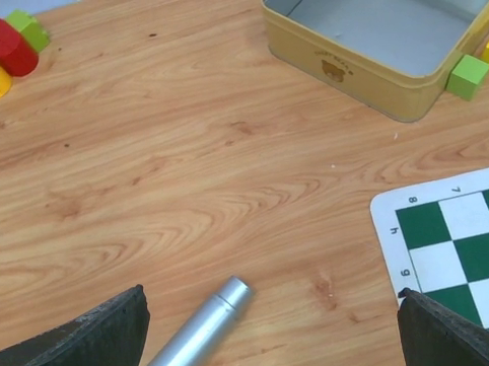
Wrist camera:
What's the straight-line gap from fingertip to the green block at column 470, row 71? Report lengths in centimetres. 34 cm.
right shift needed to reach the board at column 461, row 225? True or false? true
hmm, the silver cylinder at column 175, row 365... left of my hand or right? Left.
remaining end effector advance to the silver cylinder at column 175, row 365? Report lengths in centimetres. Approximately 6 cm.
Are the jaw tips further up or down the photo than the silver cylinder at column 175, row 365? Up.
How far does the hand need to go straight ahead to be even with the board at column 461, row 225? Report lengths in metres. Approximately 0.16 m.
